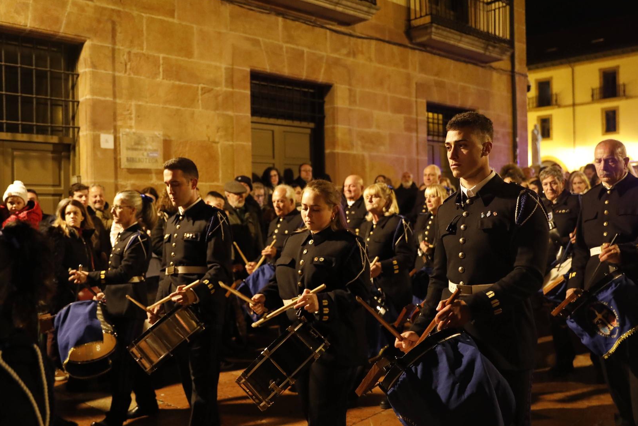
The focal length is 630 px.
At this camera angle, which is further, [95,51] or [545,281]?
[95,51]

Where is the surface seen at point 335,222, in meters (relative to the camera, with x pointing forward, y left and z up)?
(3.75, -0.10, -0.05)

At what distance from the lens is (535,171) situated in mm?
14323

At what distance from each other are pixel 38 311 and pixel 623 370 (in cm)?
378

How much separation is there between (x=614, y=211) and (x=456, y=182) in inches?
423

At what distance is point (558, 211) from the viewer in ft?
24.1

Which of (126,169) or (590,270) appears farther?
(126,169)

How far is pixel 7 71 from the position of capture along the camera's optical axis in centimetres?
834

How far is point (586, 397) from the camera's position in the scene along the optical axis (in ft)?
18.2

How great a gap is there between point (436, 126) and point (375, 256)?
351 inches

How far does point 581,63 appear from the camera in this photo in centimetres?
4089

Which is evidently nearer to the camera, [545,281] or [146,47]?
[545,281]

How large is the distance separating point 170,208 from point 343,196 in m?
3.93

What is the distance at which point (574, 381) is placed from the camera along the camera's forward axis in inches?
239

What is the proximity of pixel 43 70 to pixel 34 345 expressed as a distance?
7790 mm

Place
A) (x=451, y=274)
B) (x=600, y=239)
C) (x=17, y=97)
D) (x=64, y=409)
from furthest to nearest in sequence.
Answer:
(x=17, y=97)
(x=64, y=409)
(x=600, y=239)
(x=451, y=274)

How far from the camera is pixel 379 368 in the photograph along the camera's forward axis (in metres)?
2.73

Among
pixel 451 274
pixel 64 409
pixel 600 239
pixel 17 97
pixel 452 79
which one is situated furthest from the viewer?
pixel 452 79

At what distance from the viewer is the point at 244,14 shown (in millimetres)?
10298

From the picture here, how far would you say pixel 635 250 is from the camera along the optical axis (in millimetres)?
4084

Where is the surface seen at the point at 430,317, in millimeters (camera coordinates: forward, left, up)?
(3075, -548, -512)

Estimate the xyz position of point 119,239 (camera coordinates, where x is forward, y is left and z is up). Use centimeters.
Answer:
(517, 164, -22)

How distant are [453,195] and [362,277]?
755 mm
